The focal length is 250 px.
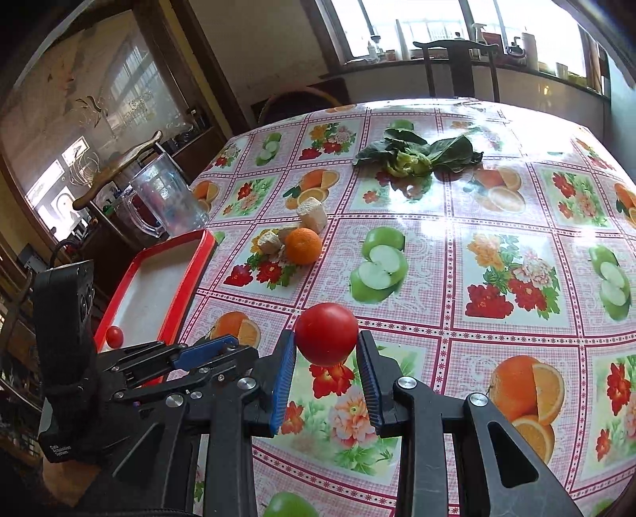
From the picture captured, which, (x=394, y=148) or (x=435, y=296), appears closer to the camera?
(x=435, y=296)

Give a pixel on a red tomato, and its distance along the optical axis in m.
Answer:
[326,333], 0.111 m

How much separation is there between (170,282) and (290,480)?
298 mm

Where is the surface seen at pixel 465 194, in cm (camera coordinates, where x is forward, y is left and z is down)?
(23.4, -15.9, -9.0)

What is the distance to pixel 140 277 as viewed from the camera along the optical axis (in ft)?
1.140

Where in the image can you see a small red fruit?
[115,336]

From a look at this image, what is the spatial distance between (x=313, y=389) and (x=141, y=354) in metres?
0.142

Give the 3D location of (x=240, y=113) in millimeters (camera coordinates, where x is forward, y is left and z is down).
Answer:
(1437, 617, -1172)

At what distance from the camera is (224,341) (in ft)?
0.604

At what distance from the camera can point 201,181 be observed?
0.434 meters

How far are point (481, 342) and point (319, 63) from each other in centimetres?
172.8

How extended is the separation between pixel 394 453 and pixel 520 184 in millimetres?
305

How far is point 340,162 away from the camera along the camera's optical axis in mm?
343

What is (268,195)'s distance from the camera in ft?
1.189

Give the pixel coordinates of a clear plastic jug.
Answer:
(159, 199)

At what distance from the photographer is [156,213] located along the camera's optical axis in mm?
329

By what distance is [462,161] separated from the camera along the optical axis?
0.821 ft

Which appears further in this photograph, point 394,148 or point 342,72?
point 342,72

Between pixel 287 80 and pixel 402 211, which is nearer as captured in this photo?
pixel 402 211

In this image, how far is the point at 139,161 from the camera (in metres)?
0.667
